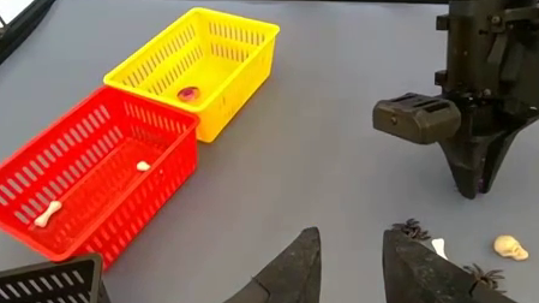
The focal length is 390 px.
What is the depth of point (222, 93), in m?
0.357
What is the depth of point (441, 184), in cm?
34.8
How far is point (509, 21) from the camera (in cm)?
24.2
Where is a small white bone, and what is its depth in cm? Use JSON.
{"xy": [55, 205], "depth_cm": 33.7}
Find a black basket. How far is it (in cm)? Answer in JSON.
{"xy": [45, 291], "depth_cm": 26.0}
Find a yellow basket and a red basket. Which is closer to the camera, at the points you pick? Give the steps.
Yellow basket: pixel (210, 53), depth ≈ 46.9 cm
Red basket: pixel (75, 166), depth ≈ 35.2 cm
Compare the depths: 35.2 < 46.9
Answer: red basket
